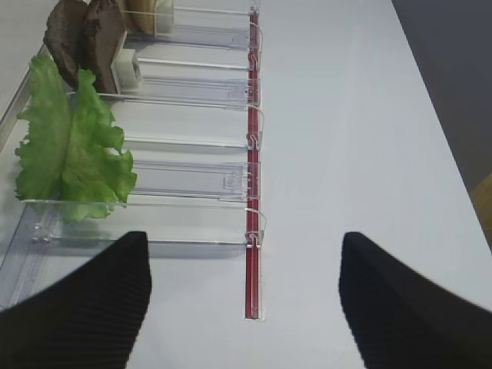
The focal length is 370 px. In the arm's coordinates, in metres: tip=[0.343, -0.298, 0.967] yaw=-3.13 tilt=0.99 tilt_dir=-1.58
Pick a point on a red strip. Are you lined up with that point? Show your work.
Red strip: pixel (252, 231)
Spot straight below the gripper: (239, 350)
Gap right in the image ≈ 0.010 m
Gap up in the image ≈ 0.091 m
Image right, in the arm's axes = (cos(yaw), sin(yaw)) = (cos(-3.13), sin(-3.13)) = (-1.000, -0.012)
Image up, in the arm's axes = (-sin(yaw), cos(yaw)) = (0.012, -1.000)
Move = gap right × image right + gap up × image up = 0.010 × (-1.000, -0.012) + 0.091 × (0.012, -1.000) = (-0.009, -0.091) m
Goal = tip + move = (0.343, -0.298) + (-0.009, -0.091) = (0.334, -0.389) m
Distance to move = √((-0.009)² + (-0.091)²) = 0.091 m
Lined up (within 0.02 m)? 0.091 ≥ 0.02, so no
